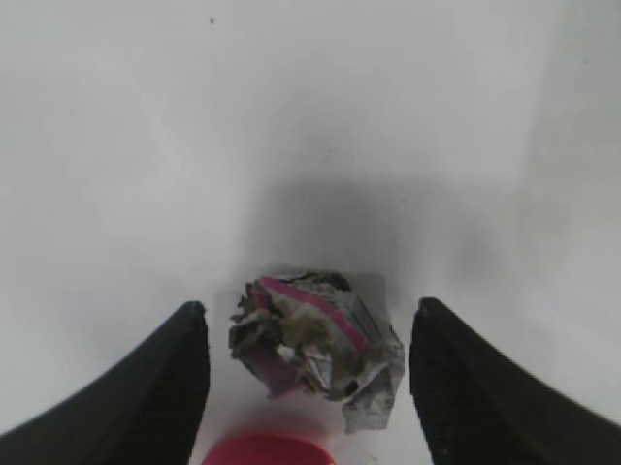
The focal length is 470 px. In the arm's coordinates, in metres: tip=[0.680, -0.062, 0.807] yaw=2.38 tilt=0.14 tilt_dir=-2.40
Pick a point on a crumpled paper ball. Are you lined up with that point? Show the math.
Crumpled paper ball: pixel (315, 344)
Where the gripper would land: (307, 313)
Error right in the picture ≈ 0.001 m
Error up in the picture ≈ 0.002 m
Picture right, in the arm's axes = (cos(yaw), sin(yaw)) = (cos(2.38), sin(2.38)) = (-0.724, 0.690)
Picture up, in the arm's axes = (-sin(yaw), cos(yaw)) = (-0.690, -0.724)
Move = error right * picture right + error up * picture up = 0.001 * (-0.724, 0.690) + 0.002 * (-0.690, -0.724) = (-0.002, -0.001) m
Target = tip + move = (0.680, -0.062) + (-0.002, -0.001) = (0.678, -0.063) m
Length of the move = sqrt((-0.002)^2 + (-0.001)^2) = 0.002 m
Lined up (within 0.02 m)? 0.002 < 0.02, so yes
